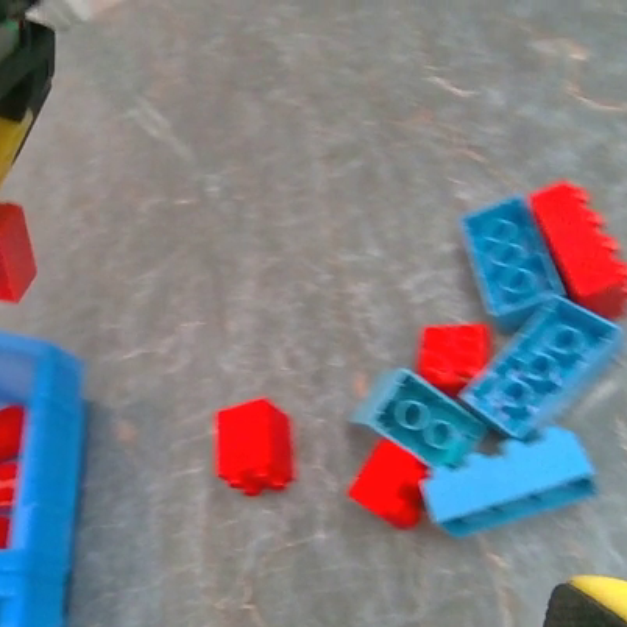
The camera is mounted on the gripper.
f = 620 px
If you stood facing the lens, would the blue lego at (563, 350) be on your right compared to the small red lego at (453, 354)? No.
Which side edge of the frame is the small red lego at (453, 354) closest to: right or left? Right.
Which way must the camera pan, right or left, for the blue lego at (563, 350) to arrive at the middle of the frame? Right.
